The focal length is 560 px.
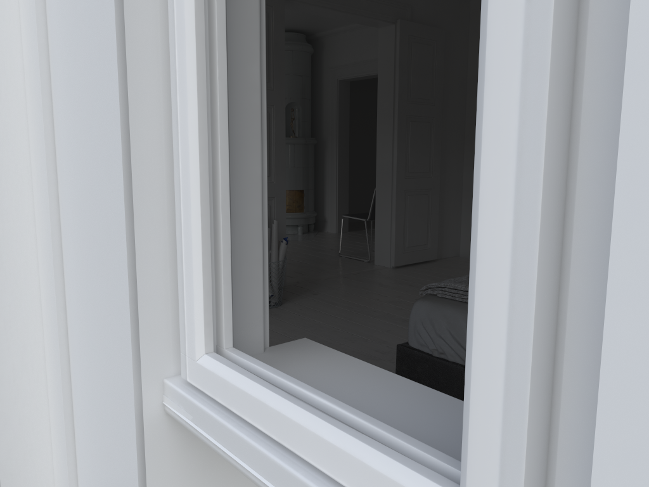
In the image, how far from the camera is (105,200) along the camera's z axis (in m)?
1.25

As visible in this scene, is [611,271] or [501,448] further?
[501,448]

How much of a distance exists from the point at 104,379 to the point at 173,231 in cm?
84

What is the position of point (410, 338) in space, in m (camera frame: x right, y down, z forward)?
(0.36, 0.41, 2.34)

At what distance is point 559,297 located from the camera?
339mm

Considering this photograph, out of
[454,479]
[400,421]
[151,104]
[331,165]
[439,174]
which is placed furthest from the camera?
[331,165]

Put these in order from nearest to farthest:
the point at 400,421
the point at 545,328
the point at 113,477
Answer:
1. the point at 545,328
2. the point at 400,421
3. the point at 113,477

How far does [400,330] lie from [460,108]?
3.27m

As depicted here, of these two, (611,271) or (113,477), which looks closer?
(611,271)

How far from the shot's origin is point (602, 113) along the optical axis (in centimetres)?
30

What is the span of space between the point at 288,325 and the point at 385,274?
5.92 ft

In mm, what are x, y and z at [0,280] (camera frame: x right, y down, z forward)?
(-927, 112, 1610)

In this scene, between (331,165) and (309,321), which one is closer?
(309,321)

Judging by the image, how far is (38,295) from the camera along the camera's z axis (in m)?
1.68

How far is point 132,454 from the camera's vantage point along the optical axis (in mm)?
1275

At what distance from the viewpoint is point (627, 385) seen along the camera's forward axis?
27 cm

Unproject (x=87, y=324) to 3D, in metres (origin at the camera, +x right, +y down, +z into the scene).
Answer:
(-0.61, 0.21, 1.44)

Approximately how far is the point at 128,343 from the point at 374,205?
4.77 m

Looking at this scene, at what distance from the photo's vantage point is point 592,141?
311 mm

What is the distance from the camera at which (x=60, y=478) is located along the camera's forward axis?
5.60 feet

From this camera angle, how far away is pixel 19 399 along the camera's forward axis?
1680 millimetres

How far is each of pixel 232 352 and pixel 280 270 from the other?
3563 millimetres

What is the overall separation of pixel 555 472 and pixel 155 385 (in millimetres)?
511
